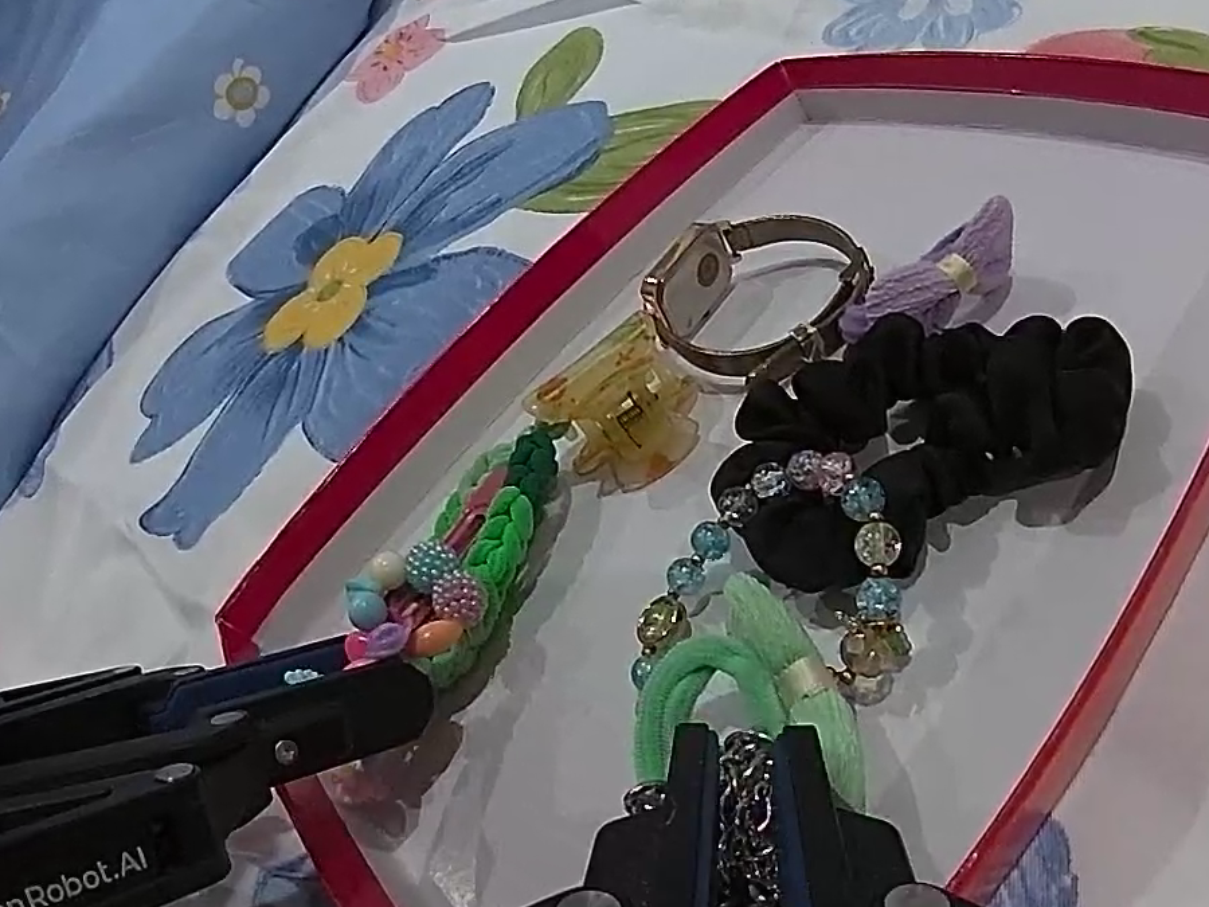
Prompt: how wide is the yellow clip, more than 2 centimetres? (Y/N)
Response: Y

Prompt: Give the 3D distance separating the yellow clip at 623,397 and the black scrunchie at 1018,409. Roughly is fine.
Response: 10 centimetres

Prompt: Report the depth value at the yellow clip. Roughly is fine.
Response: 20 centimetres

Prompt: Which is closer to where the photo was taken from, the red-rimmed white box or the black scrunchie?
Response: the black scrunchie

